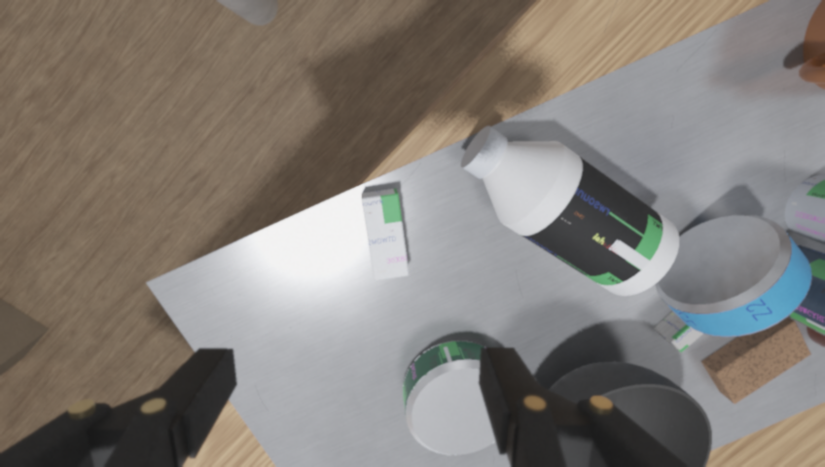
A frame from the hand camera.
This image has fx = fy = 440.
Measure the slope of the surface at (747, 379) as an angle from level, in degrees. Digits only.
0
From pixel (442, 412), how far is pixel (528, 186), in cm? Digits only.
17.9
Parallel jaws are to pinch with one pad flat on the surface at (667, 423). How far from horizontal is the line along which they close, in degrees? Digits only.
25
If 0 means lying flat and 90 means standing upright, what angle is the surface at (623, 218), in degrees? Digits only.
24
